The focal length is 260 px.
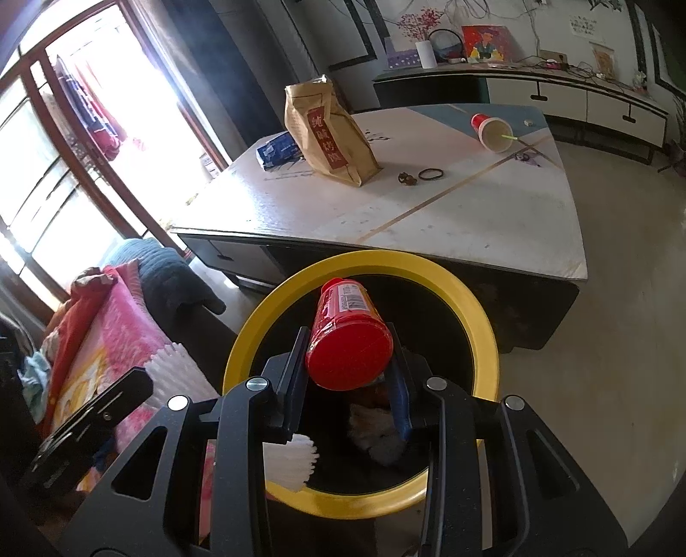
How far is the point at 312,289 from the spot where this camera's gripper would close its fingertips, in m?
0.188

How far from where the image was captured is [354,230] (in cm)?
46.3

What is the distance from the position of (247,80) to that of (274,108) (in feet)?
1.086

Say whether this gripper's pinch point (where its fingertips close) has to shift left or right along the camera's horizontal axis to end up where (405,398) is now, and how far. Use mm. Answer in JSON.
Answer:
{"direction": "right", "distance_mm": 18}

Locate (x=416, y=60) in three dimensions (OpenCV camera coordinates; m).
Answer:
(0.495, -1.437, 1.308)

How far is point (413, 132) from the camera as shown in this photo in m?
0.644

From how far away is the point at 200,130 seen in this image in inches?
59.35

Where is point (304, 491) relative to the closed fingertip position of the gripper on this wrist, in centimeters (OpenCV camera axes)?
(-3.3, 14.2, 3.1)

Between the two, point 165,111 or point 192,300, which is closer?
point 192,300

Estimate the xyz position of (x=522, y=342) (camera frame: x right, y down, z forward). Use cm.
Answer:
(36.2, 13.9, 43.1)

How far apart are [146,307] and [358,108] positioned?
215.5 centimetres

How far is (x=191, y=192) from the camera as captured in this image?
8.134 feet

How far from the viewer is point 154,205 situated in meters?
2.017

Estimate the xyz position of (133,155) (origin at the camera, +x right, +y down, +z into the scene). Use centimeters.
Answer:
(-184.9, -103.3, 160.2)

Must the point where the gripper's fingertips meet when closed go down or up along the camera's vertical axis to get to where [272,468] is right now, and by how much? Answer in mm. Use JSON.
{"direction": "down", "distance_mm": 91}

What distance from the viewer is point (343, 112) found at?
47.1cm

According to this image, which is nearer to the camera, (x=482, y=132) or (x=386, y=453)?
(x=386, y=453)

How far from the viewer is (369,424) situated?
34.4 cm

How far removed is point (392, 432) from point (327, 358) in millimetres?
324

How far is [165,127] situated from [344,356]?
2783mm

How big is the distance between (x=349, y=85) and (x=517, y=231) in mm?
2110

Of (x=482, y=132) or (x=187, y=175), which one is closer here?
(x=482, y=132)

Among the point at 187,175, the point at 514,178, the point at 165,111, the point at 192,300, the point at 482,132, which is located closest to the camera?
the point at 514,178

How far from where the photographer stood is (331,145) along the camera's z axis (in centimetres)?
49.1

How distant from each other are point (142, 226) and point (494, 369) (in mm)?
1965

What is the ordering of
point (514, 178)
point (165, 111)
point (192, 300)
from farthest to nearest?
point (165, 111), point (192, 300), point (514, 178)

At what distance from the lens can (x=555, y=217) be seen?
1.041 feet
